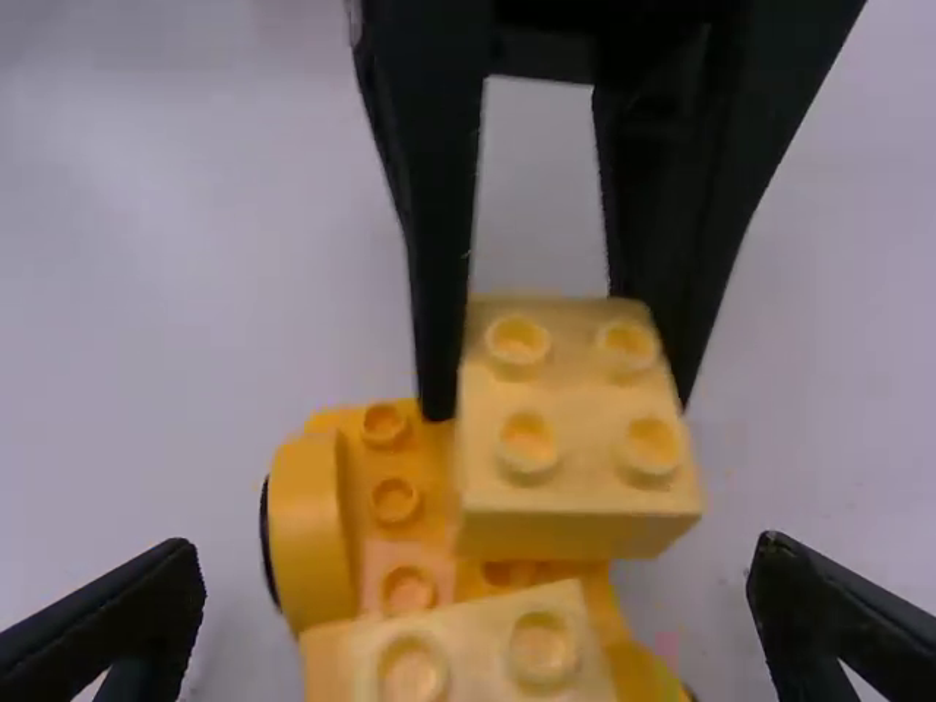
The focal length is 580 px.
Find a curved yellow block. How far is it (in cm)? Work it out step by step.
Location: (310, 555)
Edges: (299, 437), (318, 623)
Size in pixels = sqrt((318 - 299)^2 + (623 - 437)^2) = 187 px
Real size: about 2.8 cm
Distance from the camera = focal length * real size / size in pixels = 580 * 2.8 / 187 = 8.7 cm
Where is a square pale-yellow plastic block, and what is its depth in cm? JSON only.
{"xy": [576, 467], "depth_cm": 7.5}
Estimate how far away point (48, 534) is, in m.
0.12
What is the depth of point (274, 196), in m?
0.20
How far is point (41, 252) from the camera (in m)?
0.18
